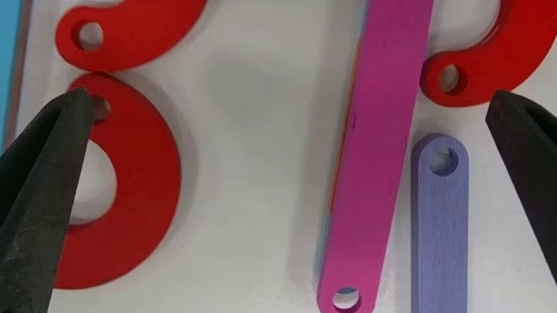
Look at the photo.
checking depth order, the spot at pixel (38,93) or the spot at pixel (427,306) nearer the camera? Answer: spot at pixel (38,93)
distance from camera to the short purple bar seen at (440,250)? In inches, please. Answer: 7.0
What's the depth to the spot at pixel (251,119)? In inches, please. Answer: 6.6
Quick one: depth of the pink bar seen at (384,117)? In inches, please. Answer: 6.3
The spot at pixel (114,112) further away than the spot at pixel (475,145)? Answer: No
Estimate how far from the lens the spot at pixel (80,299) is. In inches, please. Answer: 6.8
